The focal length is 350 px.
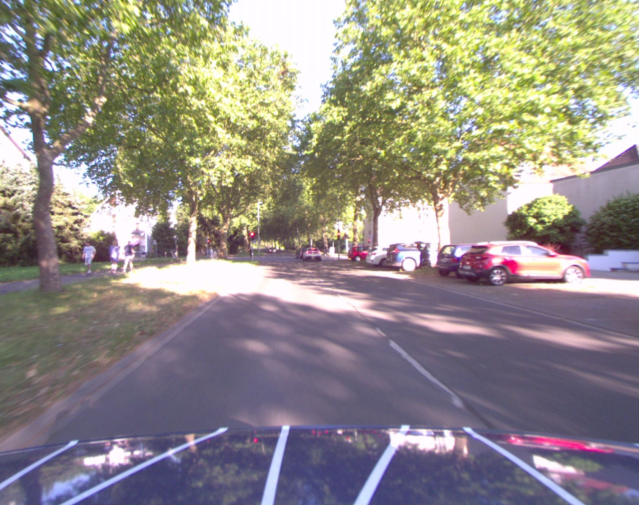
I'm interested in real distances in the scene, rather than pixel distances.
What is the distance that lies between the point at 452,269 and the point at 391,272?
6.25 metres

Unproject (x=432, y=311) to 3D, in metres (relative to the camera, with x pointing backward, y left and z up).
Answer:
(-8.94, -2.69, -1.44)

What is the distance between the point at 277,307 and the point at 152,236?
57.1 metres

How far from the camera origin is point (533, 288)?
42.4ft

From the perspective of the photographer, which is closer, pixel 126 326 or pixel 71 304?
pixel 126 326

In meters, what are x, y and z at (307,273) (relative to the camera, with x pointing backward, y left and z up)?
(-21.01, 0.89, -1.27)

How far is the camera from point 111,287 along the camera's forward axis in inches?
483

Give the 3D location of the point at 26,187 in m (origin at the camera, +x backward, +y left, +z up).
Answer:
(-27.73, 25.05, 5.55)

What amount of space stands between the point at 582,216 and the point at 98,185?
109 ft

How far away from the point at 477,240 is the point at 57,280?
37.7m

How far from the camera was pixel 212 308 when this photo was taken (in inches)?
379

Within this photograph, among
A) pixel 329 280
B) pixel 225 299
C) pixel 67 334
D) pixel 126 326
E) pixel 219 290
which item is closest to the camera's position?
pixel 67 334

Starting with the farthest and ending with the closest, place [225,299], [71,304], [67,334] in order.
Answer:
[225,299]
[71,304]
[67,334]

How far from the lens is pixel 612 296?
10491 millimetres

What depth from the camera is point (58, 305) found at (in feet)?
26.9

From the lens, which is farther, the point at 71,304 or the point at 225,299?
the point at 225,299

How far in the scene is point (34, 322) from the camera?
6618mm

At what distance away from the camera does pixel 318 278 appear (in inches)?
723

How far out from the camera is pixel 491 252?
1280 centimetres

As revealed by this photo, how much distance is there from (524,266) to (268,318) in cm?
931

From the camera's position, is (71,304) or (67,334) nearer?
(67,334)

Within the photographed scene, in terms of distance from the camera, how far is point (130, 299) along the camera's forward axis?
32.1ft

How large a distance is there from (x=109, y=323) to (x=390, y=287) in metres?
9.94
